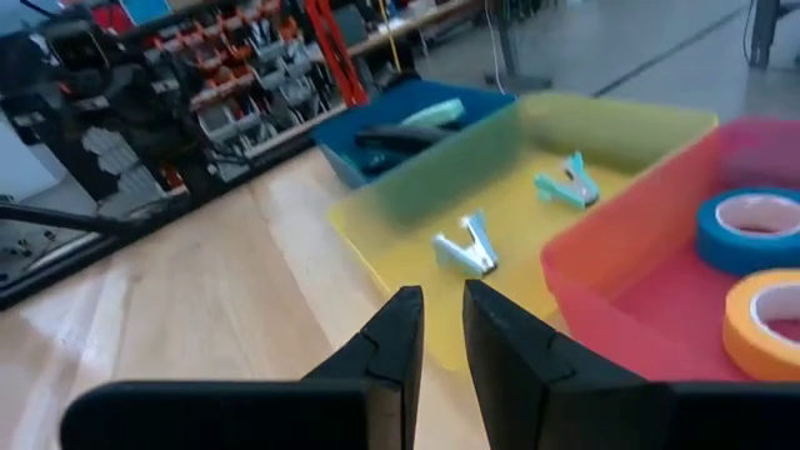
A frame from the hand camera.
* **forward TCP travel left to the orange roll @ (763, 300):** 8.1 centimetres
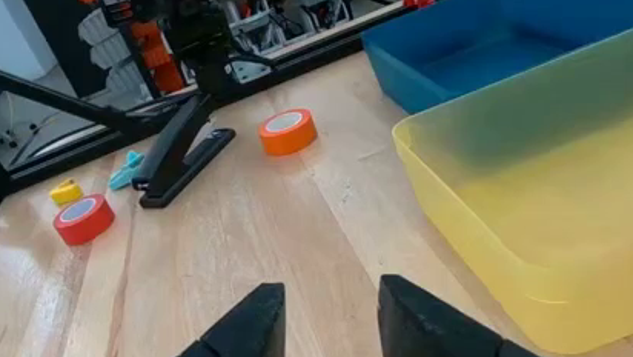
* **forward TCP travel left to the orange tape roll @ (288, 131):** 37.4 centimetres
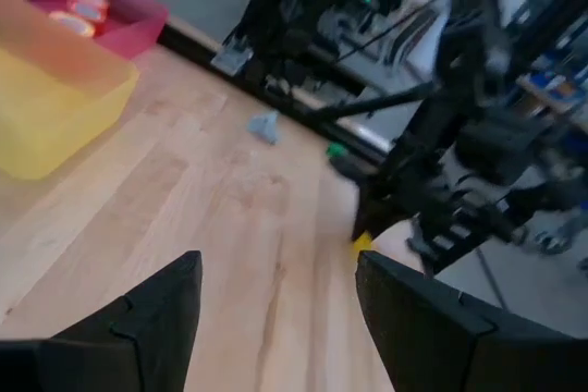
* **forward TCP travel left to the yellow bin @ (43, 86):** 34.5 centimetres
